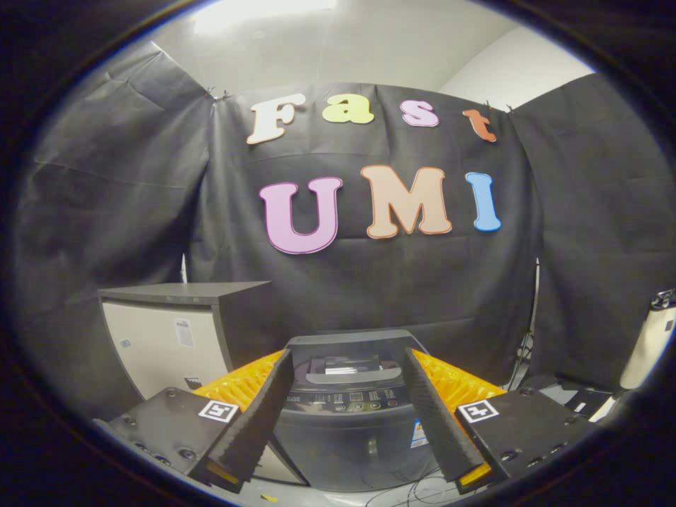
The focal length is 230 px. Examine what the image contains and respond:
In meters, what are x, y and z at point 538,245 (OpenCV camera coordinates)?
(0.885, -0.055, 0.741)

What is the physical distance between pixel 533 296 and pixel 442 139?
90.3cm

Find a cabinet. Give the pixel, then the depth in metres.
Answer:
(182, 338), 0.308 metres

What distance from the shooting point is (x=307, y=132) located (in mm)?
792

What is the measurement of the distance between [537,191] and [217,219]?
4.467ft

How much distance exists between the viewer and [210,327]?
0.307m

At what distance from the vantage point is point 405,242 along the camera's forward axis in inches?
30.19

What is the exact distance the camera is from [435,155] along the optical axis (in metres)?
0.788

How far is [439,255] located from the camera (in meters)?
0.764

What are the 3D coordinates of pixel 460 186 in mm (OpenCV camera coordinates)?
(474, -310, 779)

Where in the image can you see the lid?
[351, 367]

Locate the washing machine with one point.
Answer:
[351, 415]

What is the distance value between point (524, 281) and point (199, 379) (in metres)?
1.166

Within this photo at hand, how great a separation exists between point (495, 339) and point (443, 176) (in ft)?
2.632

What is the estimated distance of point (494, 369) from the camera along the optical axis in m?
0.736

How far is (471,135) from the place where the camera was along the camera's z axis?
79.6 cm

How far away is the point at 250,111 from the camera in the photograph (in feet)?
2.675
